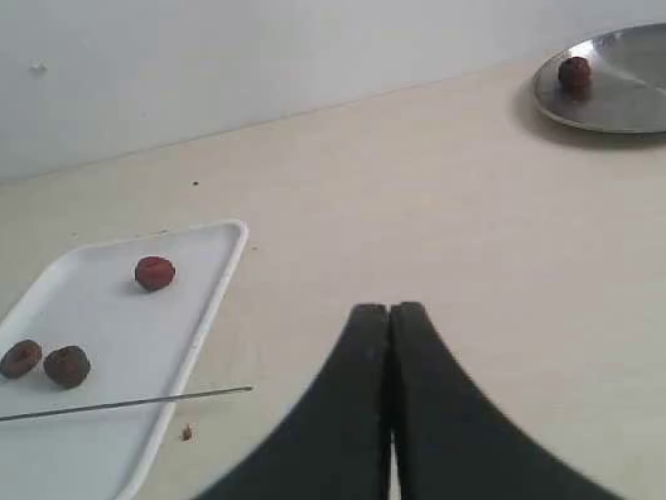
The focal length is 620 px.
sideways + vertical offset from gripper axis to the metal skewer
Report lengths in centimetres. Round it.
8 cm left, then 18 cm down

Give the horizontal offset in the image from the fingertips to the white tray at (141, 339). Report lengths in centimetres. Round it.
16 cm left

Tell me the along-axis distance from the gripper's tips to the metal skewer. Report lengths in centimetres. Round it.
roughly 21 cm

